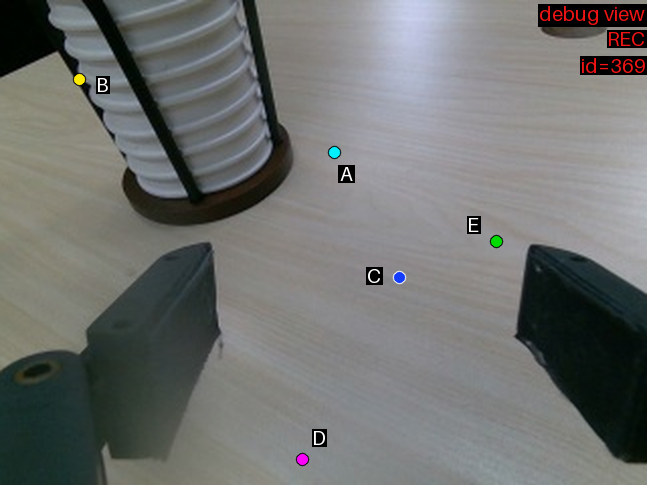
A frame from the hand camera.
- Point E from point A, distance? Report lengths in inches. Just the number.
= 4.7
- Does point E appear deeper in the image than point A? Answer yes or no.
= no
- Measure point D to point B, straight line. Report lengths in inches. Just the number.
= 8.5
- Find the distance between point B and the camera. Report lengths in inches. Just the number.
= 9.0
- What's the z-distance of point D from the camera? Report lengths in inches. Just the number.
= 5.8
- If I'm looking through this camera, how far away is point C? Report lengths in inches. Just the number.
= 7.8
